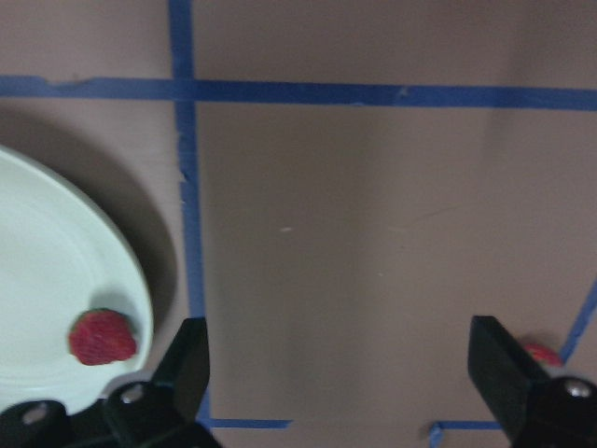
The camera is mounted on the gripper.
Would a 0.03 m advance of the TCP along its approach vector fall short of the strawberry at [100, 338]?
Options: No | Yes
Yes
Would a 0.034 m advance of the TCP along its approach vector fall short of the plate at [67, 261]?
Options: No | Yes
Yes
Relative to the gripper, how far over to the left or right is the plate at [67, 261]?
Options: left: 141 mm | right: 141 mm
left: 141 mm
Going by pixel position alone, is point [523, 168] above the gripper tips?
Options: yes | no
yes
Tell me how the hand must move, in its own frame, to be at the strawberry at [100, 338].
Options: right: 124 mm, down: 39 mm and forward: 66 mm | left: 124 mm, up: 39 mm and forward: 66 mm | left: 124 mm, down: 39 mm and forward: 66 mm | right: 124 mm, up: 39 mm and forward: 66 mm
left: 124 mm, down: 39 mm and forward: 66 mm
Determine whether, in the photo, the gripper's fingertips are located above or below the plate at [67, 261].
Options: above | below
below
